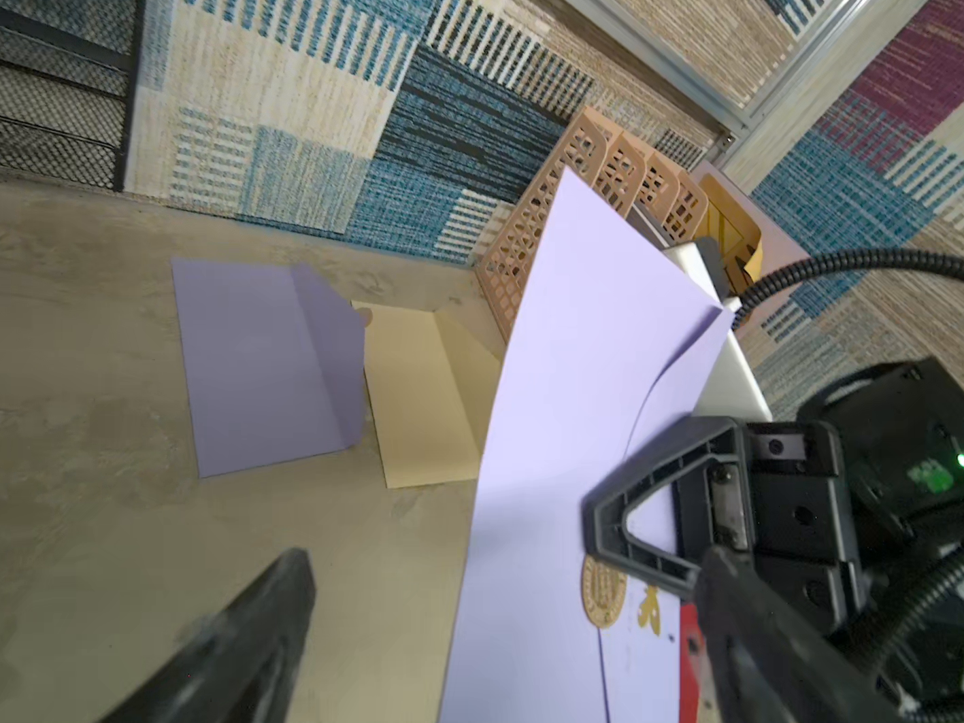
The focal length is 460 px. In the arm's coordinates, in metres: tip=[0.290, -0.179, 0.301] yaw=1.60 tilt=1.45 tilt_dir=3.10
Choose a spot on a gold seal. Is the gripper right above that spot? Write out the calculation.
Gold seal: at (602, 594)
Spot straight below the gripper: (472, 607)
Error right in the image: about 0.047 m
Error up in the image: about 0.017 m
Image right, in the arm's axes = (cos(yaw), sin(yaw)) = (cos(1.60), sin(1.60)) = (-0.029, 1.000)
Image up, in the arm's axes = (-sin(yaw), cos(yaw)) = (-1.000, -0.029)
Move = error right * image right + error up * image up = 0.047 * (-0.029, 1.000) + 0.017 * (-1.000, -0.029) = (-0.018, 0.047) m
New position = tip + move = (0.290, -0.179) + (-0.018, 0.047) = (0.272, -0.132) m
Distance to move = sqrt((-0.018)^2 + 0.047^2) = 0.050 m
Lined up (within 0.02 m)? 0.050 >= 0.02, so no
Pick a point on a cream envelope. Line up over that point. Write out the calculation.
Cream envelope: at (424, 402)
Spot straight below the gripper: (472, 607)
Error right in the image: about 0.050 m (measured in the arm's xy plane; from this camera angle, the point appears left of the landing spot)
Error up in the image: about 0.305 m
Image right, in the arm's axes = (cos(yaw), sin(yaw)) = (cos(1.60), sin(1.60)) = (-0.029, 1.000)
Image up, in the arm's axes = (-sin(yaw), cos(yaw)) = (-1.000, -0.029)
Move = error right * image right + error up * image up = 0.050 * (-0.029, 1.000) + 0.305 * (-1.000, -0.029) = (-0.306, 0.041) m
New position = tip + move = (0.290, -0.179) + (-0.306, 0.041) = (-0.016, -0.138) m
Distance to move = sqrt((-0.306)^2 + 0.041^2) = 0.309 m
Lined up before the move (within 0.02 m)? 0.309 >= 0.02, so no
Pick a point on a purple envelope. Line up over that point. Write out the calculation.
Purple envelope: at (265, 368)
Spot straight below the gripper: (472, 607)
Error right in the image: about -0.102 m
Error up in the image: about 0.267 m
Image right, in the arm's axes = (cos(yaw), sin(yaw)) = (cos(1.60), sin(1.60)) = (-0.029, 1.000)
Image up, in the arm's axes = (-sin(yaw), cos(yaw)) = (-1.000, -0.029)
Move = error right * image right + error up * image up = -0.102 * (-0.029, 1.000) + 0.267 * (-1.000, -0.029) = (-0.264, -0.110) m
New position = tip + move = (0.290, -0.179) + (-0.264, -0.110) = (0.026, -0.289) m
Distance to move = sqrt((-0.264)^2 + (-0.110)^2) = 0.286 m
Lined up before the move (within 0.02 m)? 0.286 >= 0.02, so no
